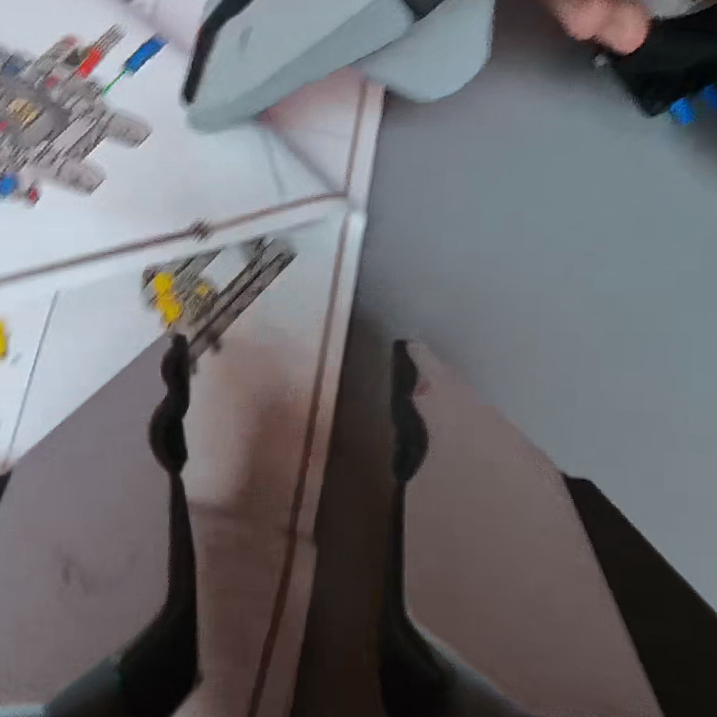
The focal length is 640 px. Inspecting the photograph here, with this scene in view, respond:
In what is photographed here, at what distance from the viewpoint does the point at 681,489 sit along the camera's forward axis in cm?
21.2

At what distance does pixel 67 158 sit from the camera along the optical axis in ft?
0.533

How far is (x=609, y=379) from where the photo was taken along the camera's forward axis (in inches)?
8.55

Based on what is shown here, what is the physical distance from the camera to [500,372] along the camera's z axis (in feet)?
0.673

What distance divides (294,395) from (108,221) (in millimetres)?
68

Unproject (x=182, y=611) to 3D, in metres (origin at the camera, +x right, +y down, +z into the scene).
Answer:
(-0.021, 0.029, 0.070)

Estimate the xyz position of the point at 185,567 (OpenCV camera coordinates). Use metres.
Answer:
(-0.022, 0.026, 0.075)

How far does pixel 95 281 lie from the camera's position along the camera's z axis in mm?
167

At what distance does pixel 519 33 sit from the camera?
254 millimetres

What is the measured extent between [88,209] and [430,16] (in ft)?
0.317

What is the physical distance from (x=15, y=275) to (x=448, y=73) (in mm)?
124

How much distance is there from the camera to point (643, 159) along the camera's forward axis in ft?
0.833

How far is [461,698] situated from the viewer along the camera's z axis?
0.066 metres

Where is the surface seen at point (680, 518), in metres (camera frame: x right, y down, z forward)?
(0.100, 0.051, 0.209)

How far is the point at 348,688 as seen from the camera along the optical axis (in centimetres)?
15.9
